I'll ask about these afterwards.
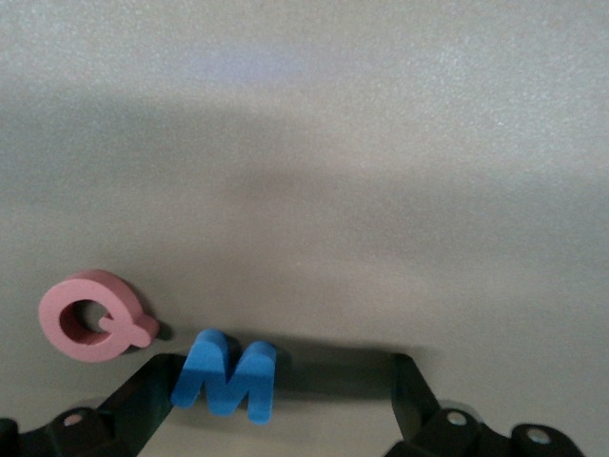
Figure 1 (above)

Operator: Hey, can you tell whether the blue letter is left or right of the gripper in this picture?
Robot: Left.
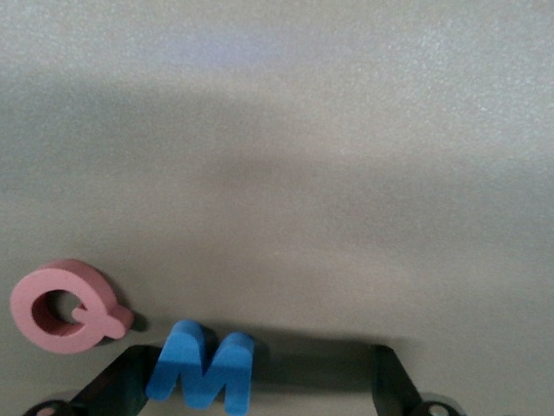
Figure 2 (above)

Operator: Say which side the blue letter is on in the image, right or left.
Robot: Left.
